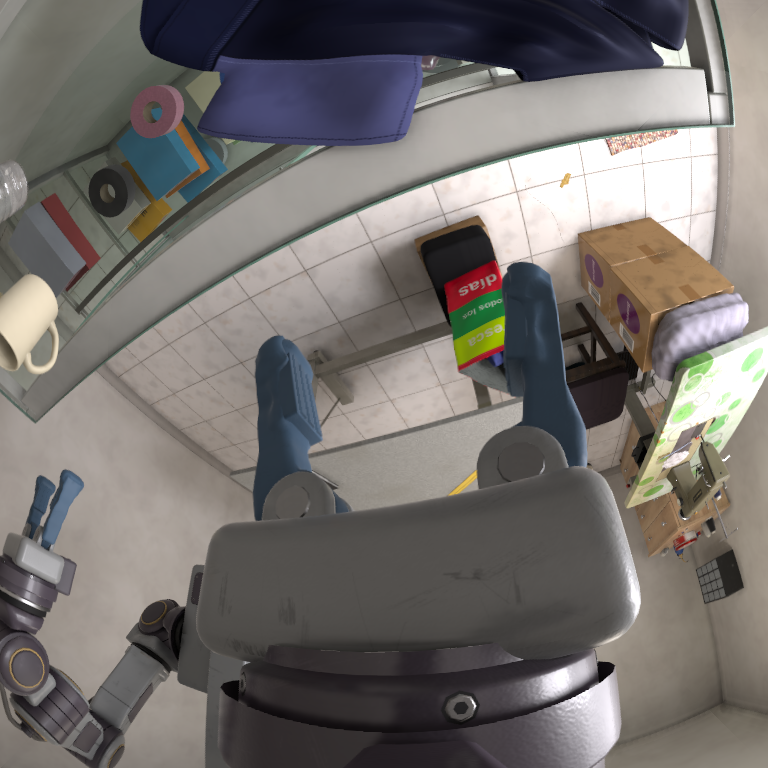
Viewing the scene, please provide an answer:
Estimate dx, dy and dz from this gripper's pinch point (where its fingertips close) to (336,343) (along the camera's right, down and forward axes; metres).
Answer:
(-0.233, -0.173, 1.554)

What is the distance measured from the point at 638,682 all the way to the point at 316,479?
3.318 m

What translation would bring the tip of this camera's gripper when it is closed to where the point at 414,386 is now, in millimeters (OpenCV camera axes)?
(160, 35, 1784)

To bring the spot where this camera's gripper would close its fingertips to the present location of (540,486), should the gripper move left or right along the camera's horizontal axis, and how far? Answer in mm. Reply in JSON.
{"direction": "right", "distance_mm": 17}

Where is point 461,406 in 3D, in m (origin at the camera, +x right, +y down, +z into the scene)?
(0.456, 0.132, 2.038)

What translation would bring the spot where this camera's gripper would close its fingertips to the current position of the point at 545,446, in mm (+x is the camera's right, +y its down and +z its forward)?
(26, 34, -58)

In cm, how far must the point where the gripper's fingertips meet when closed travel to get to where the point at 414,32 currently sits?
21.1

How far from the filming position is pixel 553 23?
0.421ft

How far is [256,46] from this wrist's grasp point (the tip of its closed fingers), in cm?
24.0

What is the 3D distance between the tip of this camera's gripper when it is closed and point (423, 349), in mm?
1608

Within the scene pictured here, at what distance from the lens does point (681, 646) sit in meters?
1.481

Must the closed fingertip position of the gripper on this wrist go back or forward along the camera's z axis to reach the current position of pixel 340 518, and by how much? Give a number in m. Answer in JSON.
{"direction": "back", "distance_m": 0.068}

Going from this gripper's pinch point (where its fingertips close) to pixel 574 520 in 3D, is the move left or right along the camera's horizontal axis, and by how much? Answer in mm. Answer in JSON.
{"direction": "right", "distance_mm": 20}

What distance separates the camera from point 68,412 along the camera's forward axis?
1.405 m

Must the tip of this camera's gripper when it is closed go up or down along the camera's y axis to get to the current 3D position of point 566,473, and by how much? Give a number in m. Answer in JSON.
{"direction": "down", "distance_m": 0.035}

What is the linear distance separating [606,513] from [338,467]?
1.067 meters

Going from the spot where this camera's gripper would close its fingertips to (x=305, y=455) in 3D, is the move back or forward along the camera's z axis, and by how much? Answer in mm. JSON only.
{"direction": "back", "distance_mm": 22}

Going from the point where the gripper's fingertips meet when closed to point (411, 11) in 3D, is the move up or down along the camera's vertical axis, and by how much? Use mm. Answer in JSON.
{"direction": "up", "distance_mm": 221}

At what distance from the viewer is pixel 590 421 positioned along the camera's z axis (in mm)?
1372

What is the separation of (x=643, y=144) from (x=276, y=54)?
149.6 cm
